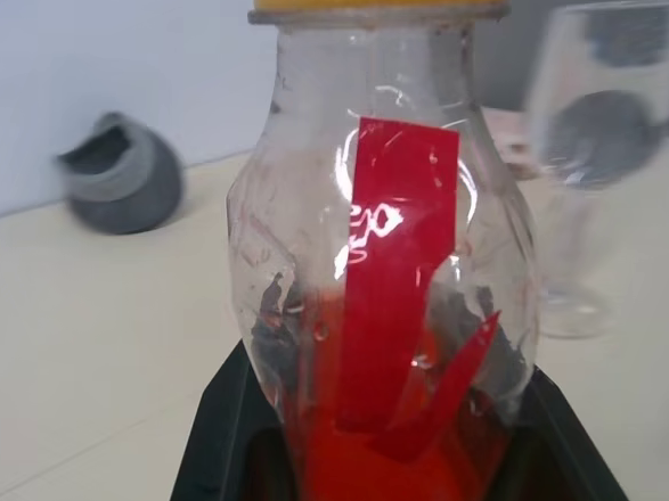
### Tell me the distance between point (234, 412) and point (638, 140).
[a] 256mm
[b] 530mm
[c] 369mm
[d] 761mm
[a]

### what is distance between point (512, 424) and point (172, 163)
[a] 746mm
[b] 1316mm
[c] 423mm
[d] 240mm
[c]

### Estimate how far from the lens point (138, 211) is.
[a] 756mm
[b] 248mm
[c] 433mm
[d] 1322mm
[c]

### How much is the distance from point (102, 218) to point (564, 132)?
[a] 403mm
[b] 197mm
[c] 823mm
[a]

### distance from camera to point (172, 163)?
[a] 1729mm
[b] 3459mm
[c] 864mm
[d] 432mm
[d]

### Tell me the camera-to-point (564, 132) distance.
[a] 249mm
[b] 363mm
[a]

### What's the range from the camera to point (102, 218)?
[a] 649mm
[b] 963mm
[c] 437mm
[c]

